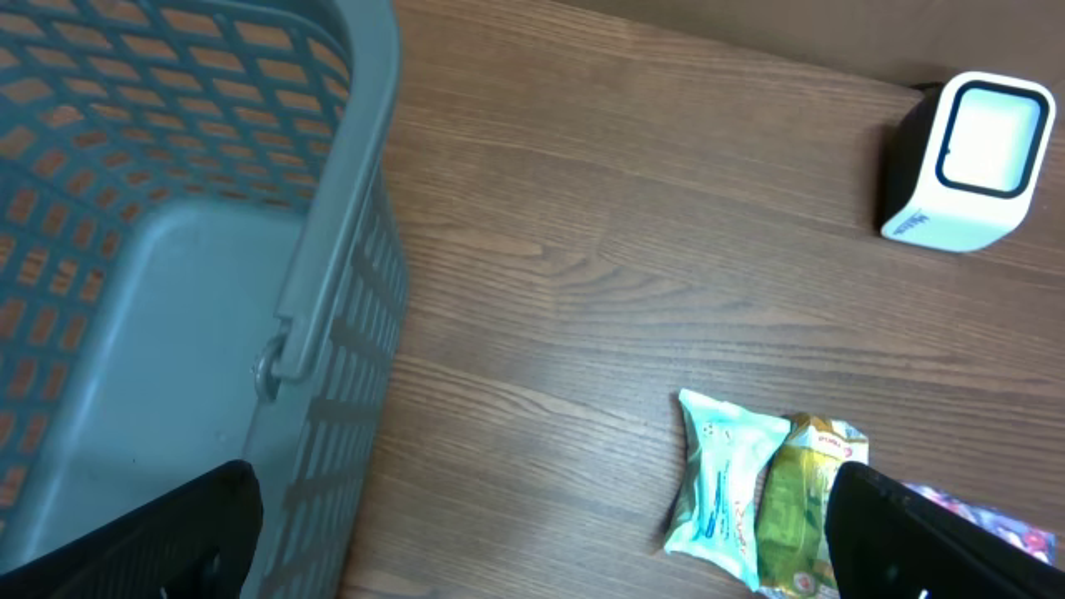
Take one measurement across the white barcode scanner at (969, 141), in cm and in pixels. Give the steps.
True size ~ 14.0 cm
Edge pixels: (943, 248), (986, 74)
Size in the image = sqrt((986 - 943)**2 + (248 - 74)**2) = 179 px
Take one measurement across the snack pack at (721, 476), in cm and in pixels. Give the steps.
True size ~ 11.6 cm
Edge pixels: (705, 558), (735, 406)
Size in the image = sqrt((735 - 705)**2 + (558 - 406)**2) = 155 px
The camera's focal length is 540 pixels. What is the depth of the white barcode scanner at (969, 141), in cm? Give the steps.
Depth = focal length * true size / size in the image = 540 * 14.0 / 179 = 42.2 cm
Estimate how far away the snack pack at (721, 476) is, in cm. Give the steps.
Depth = focal length * true size / size in the image = 540 * 11.6 / 155 = 40.4 cm
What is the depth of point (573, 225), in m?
0.482
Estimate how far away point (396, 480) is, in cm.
42.7
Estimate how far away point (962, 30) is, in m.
0.459
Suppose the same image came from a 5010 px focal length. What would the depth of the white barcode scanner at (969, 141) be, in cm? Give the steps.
Depth = focal length * true size / size in the image = 5010 * 14.0 / 179 = 391.8 cm
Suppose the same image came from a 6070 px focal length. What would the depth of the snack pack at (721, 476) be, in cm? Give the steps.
Depth = focal length * true size / size in the image = 6070 * 11.6 / 155 = 454.3 cm
